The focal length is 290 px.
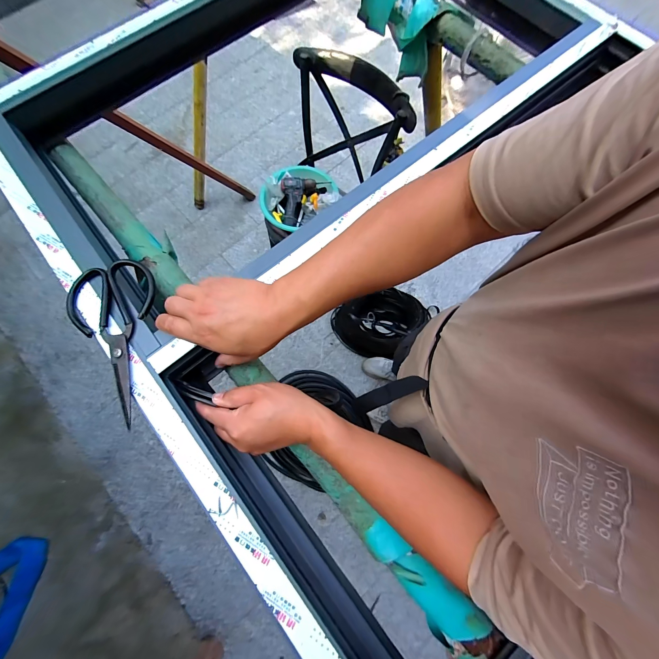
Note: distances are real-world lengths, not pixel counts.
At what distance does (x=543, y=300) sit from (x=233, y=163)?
2136 millimetres

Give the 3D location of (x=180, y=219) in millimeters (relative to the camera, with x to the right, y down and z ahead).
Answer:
(-926, -683, 1767)

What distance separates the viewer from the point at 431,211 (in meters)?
0.288

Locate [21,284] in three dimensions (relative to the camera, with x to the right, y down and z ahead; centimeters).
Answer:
(-178.6, -26.3, 165.3)

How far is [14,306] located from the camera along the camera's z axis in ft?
5.429

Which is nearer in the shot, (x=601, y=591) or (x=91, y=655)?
(x=601, y=591)

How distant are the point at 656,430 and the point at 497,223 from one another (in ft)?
0.647

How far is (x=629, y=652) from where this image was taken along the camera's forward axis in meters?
0.159

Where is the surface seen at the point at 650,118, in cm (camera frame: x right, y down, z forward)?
(19.3, -12.7, 17.2)

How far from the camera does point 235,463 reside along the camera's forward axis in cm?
37.0

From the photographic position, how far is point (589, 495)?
7.40 inches

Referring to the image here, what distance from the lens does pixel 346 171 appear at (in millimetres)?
1812

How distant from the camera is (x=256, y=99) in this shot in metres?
2.055

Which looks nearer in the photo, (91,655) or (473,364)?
(473,364)

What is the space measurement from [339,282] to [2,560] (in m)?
1.904

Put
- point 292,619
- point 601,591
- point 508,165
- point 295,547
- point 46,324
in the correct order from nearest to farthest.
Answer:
point 601,591 < point 508,165 < point 292,619 < point 295,547 < point 46,324

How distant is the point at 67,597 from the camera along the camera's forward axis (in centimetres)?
119.3

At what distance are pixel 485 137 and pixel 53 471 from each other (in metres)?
2.024

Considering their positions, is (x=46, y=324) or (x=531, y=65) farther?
(x=46, y=324)

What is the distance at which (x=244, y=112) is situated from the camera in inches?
79.34

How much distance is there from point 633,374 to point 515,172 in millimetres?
173

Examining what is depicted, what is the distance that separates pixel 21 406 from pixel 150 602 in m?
1.155

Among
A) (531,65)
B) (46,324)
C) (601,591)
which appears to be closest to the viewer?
(601,591)
